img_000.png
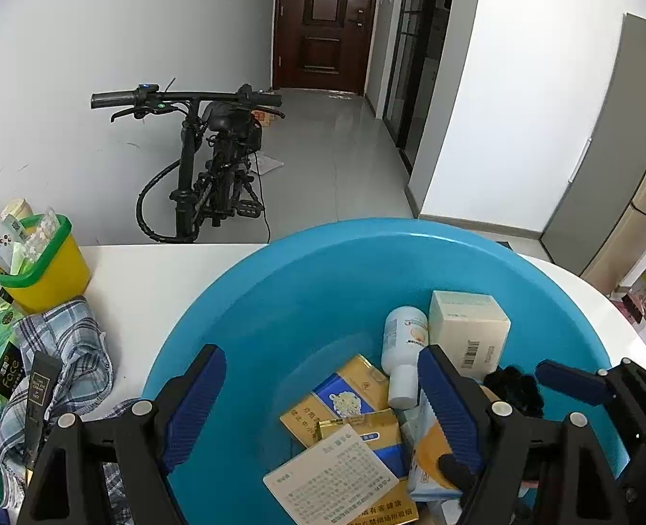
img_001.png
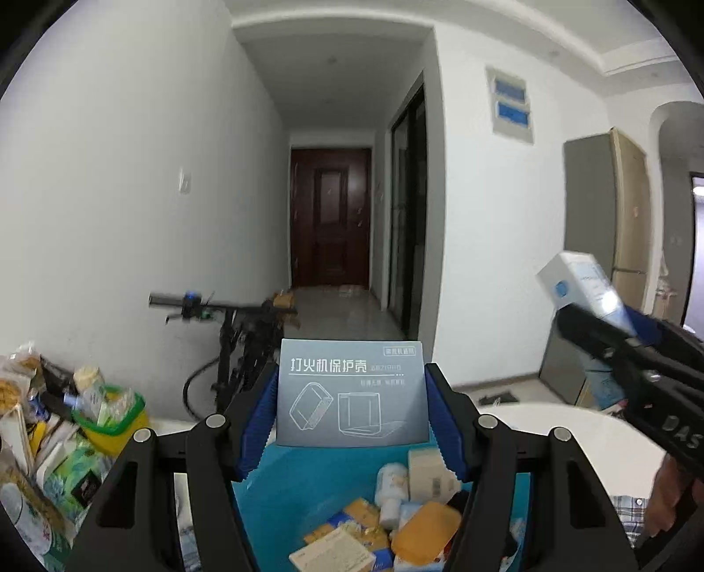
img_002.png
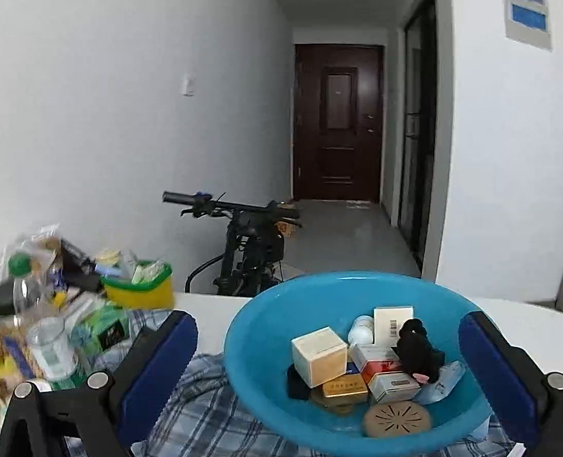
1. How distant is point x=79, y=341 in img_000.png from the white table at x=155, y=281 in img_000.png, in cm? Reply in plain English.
The distance is about 12.3 cm.
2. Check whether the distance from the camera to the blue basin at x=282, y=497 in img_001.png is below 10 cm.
No.
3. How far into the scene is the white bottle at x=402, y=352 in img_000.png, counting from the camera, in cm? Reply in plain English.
Approximately 21.7 cm.
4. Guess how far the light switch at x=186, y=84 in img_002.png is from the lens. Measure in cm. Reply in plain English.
Somewhere near 129.3 cm.
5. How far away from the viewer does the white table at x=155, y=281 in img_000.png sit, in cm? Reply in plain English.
The camera is 29.9 cm from the white table at x=155, y=281 in img_000.png.
